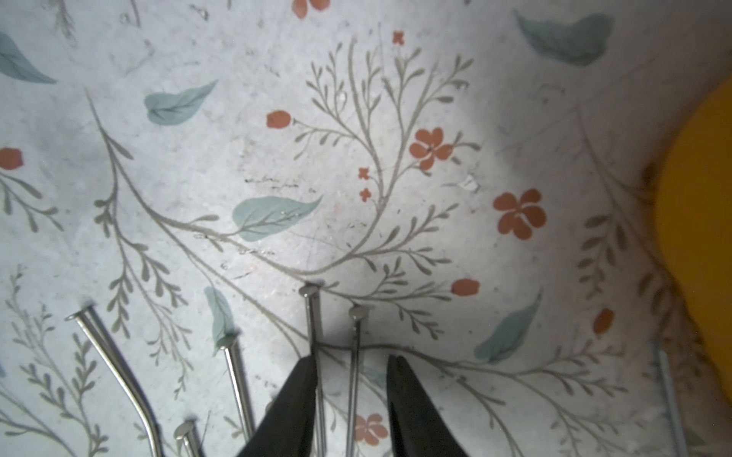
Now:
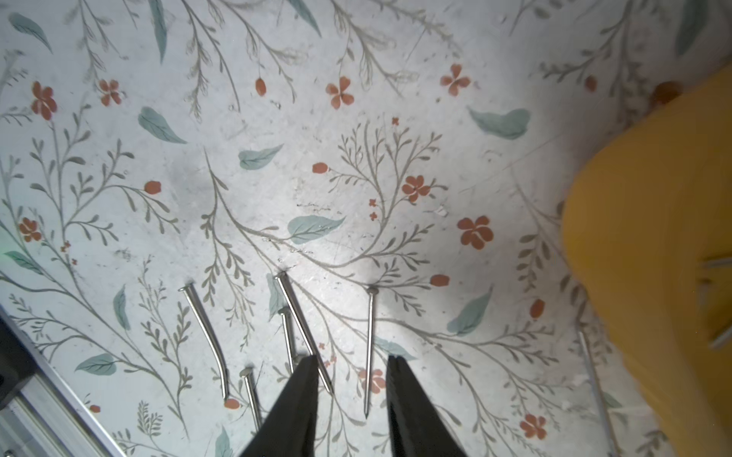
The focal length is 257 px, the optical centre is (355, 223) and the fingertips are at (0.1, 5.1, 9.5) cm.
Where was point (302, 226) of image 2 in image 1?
[255, 214]
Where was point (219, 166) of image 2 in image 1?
[114, 120]
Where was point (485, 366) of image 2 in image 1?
[526, 403]
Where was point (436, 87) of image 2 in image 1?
out of view
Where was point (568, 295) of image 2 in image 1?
[648, 301]
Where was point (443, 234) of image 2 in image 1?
[471, 218]
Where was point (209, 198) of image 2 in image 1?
[104, 174]
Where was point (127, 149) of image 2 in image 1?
out of view
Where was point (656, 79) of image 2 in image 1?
out of view
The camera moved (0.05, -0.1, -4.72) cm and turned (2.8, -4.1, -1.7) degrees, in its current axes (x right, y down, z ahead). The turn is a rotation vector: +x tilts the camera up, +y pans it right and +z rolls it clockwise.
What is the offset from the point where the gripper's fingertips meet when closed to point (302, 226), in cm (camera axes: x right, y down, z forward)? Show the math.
Match in image 1: (255, 214)
Lens distortion: small
Without the rotation = (255, 214) rotated by (-2.8, 4.1, 1.7) degrees = (276, 224)
Shift in x = 276 - 302 = -26 px
Pixels from centre = 276 - 355 = -79 px
Depth = (focal length × move right - pixels from centre × move ahead) / shift = (257 × 0.05 - (-79) × (-4.72)) / (-26) = (12.85 - 372.88) / (-26) = -360.03 / (-26) = 13.8 cm
Right of the camera = (x - centre x) × depth / focal length = (302 - 355) × 13.8 / 257 = -2.8 cm
Down from the camera = (y - centre y) × depth / focal length = (226 - 223) × 13.8 / 257 = 0.2 cm
From the fingertips = (right, down, depth) - fingertips = (-2.8, 0.2, 13.8) - (0.1, 5.1, 9.5) = (-2.9, -4.9, 4.3) cm
Would closing now pinch that exact spot? no
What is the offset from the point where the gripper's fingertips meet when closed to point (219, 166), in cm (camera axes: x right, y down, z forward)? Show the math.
Match in image 1: (114, 120)
Lens distortion: small
Without the rotation = (114, 120) rotated by (-2.8, 4.1, 1.7) degrees = (153, 134)
Shift in x = 153 - 219 = -66 px
Pixels from centre = 153 - 355 = -202 px
Depth = (focal length × move right - pixels from centre × move ahead) / shift = (257 × 0.05 - (-202) × (-4.72)) / (-66) = (12.85 - 953.44) / (-66) = -940.59 / (-66) = 14.3 cm
Right of the camera ≈ -7.6 cm
Down from the camera ≈ -3.0 cm
From the fingertips = (right, down, depth) - fingertips = (-7.6, -3.0, 14.3) - (0.1, 5.1, 9.5) = (-7.7, -8.1, 4.8) cm
Would closing now pinch that exact spot? no
